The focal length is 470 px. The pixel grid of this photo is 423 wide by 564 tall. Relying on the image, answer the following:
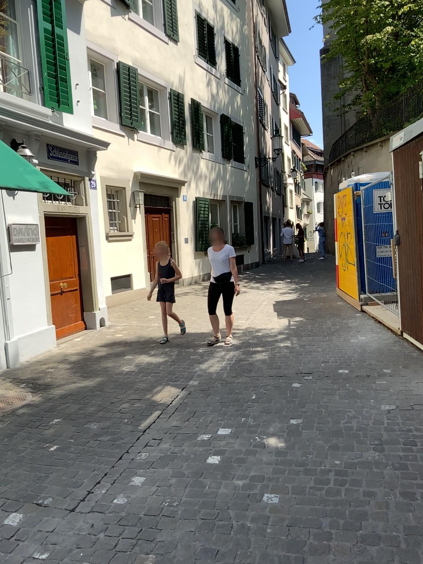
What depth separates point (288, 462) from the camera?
3092 millimetres

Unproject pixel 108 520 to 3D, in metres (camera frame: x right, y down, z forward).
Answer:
(-0.58, 1.34, 2.63)

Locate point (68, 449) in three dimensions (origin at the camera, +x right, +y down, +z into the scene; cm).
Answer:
(-108, 127, 353)

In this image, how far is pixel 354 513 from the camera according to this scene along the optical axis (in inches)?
98.4

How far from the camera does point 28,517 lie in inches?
106

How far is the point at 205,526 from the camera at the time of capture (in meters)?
2.50

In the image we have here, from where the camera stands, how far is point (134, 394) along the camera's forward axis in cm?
464

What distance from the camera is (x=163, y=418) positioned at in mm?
4008

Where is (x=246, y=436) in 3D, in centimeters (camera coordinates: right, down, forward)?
(26, 118, 355)

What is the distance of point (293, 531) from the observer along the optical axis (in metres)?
2.41

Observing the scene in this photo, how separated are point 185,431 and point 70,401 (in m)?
1.42

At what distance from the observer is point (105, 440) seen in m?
3.65

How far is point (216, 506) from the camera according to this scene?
2.67 m

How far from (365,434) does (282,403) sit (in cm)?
90
